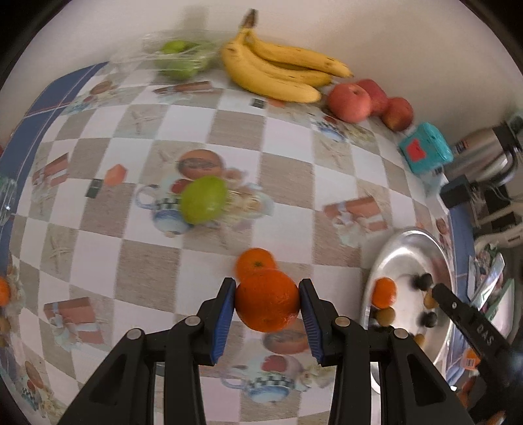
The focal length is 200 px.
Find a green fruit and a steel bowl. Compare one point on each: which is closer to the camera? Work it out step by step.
Green fruit: at (202, 202), depth ≈ 16.4 cm
Steel bowl: at (411, 254), depth ≈ 24.2 cm
Compare the depths: 16.4 < 24.2
Answer: green fruit
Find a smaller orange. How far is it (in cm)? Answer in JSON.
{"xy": [384, 296], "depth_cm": 18.8}
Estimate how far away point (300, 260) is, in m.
0.205
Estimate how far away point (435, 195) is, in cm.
27.5
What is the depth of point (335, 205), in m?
0.232
